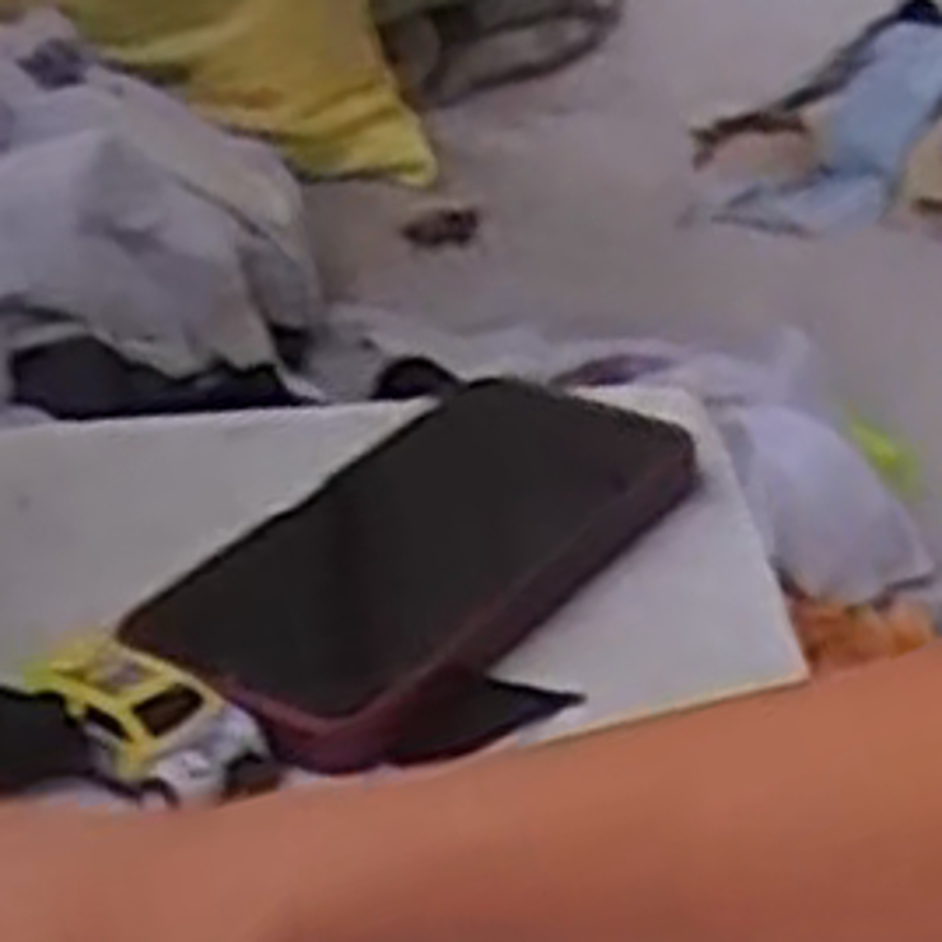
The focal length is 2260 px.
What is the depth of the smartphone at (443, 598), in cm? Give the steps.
Edge pixels: (261, 728), (688, 433)
Physical size across the line of sight: about 13.7 cm
Size in pixels = sqrt((688 - 261)^2 + (728 - 433)^2) = 519 px
Distance from the camera = focal length * physical size / size in pixels = 2260 * 13.7 / 519 = 59.7 cm
